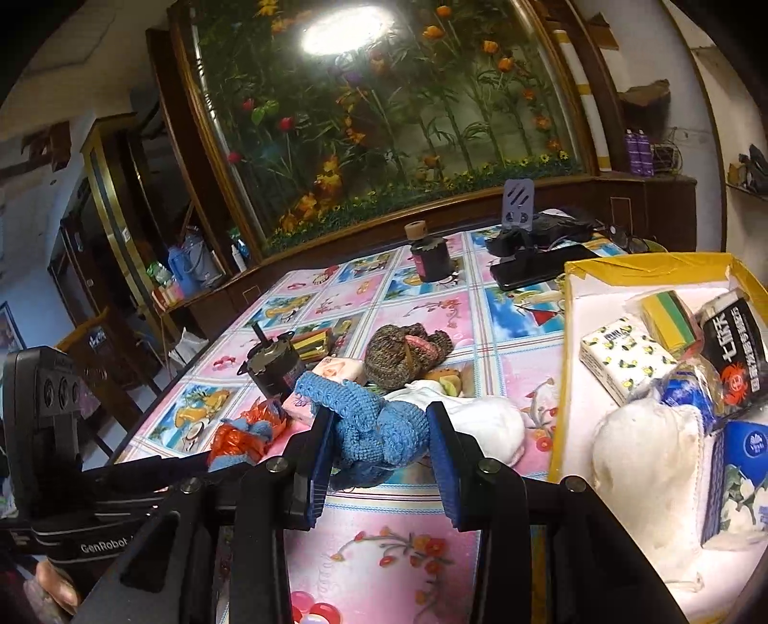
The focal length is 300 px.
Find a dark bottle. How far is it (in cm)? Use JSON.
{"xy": [430, 257], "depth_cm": 42.6}
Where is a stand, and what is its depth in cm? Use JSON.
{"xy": [519, 204], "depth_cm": 36.6}
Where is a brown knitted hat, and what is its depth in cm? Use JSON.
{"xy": [406, 355], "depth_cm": 25.2}
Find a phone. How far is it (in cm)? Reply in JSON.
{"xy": [538, 269], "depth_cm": 34.9}
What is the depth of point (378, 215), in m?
1.337
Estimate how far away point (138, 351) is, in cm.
201.4
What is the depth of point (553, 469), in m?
0.110
